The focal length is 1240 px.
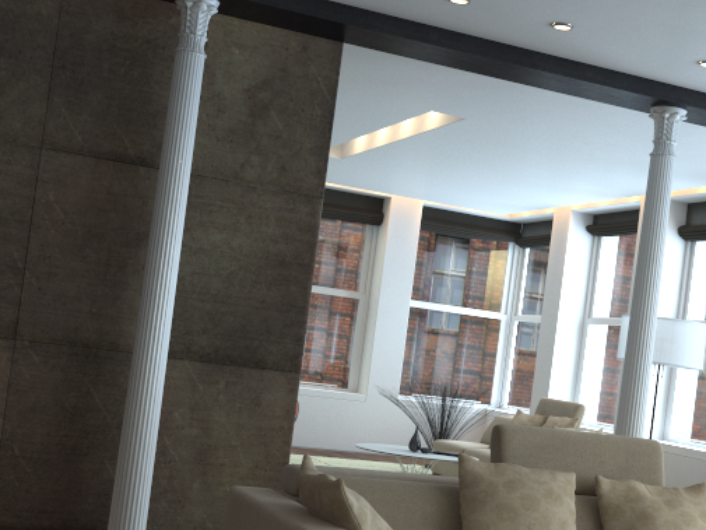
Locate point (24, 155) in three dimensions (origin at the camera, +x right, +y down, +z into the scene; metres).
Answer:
(-1.69, -0.56, 6.63)

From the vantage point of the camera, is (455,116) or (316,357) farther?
(316,357)

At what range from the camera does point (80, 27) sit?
6.73m

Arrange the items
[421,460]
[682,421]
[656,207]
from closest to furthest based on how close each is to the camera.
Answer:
[656,207]
[682,421]
[421,460]

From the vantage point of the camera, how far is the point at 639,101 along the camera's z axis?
24.6 ft

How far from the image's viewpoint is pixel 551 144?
9874 mm

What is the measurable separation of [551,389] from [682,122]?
5.56m

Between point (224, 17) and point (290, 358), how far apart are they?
192cm

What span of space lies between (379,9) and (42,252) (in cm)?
219

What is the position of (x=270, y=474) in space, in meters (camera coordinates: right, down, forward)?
(-0.46, 1.18, 7.00)

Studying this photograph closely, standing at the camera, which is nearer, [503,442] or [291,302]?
[503,442]

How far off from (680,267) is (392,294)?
3804mm

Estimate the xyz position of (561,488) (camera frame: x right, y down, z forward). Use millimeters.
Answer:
(812, 873, 4759)

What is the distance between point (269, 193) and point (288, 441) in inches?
55.0

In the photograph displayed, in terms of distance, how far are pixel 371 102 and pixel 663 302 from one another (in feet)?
13.5

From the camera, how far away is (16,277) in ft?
21.6

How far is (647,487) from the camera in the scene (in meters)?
4.98

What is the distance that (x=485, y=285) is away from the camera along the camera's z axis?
15269mm

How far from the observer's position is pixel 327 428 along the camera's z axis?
46.6 ft

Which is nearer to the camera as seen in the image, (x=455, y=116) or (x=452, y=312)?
(x=455, y=116)

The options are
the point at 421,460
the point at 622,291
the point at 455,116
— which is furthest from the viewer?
the point at 421,460

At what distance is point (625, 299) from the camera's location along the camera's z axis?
12.9 m

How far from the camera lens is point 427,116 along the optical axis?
33.2 feet
